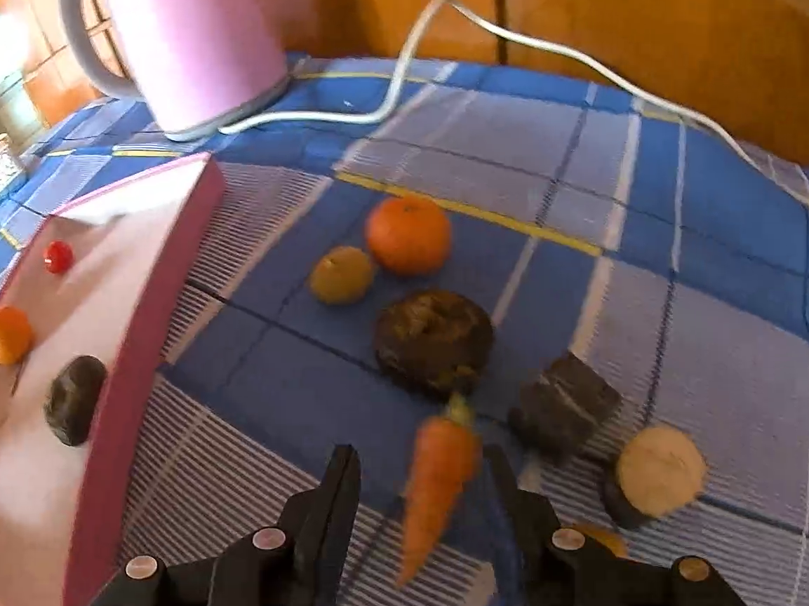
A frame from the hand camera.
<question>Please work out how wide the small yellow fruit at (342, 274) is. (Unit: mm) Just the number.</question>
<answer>30</answer>
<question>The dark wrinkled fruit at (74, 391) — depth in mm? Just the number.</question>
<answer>155</answer>
